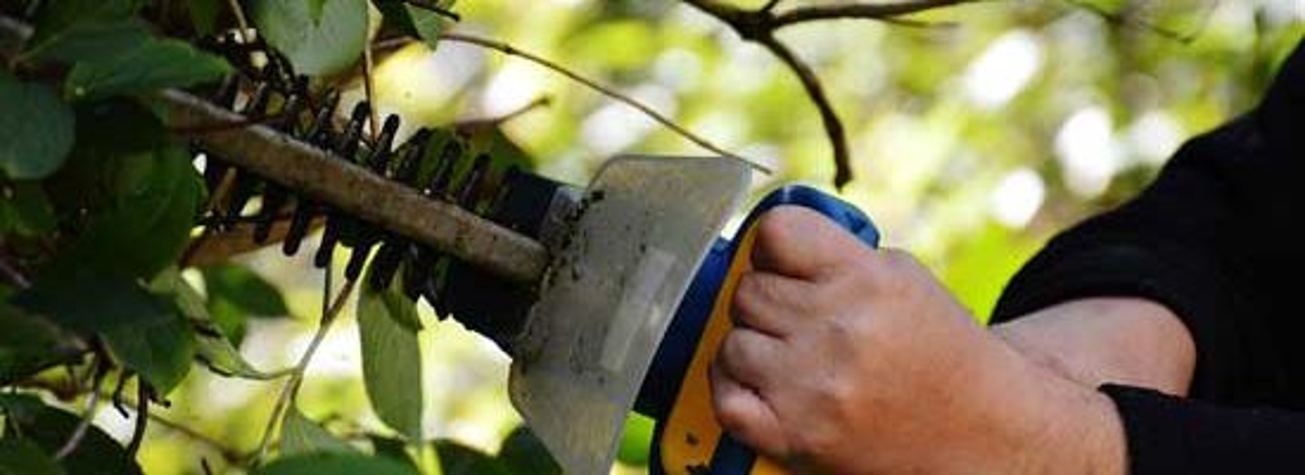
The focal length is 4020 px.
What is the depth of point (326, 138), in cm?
188.4
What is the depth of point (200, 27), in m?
1.874
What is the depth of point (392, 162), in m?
1.919
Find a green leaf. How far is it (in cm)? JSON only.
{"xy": [145, 70], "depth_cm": 162.6}
